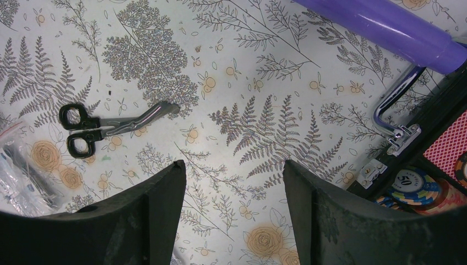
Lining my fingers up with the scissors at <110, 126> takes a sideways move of 14.6 cm left.
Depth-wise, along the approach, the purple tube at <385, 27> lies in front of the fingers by 11.5 cm.
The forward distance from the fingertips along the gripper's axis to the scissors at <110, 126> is 10.5 cm.
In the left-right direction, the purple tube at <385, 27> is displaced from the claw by 12.7 cm right.
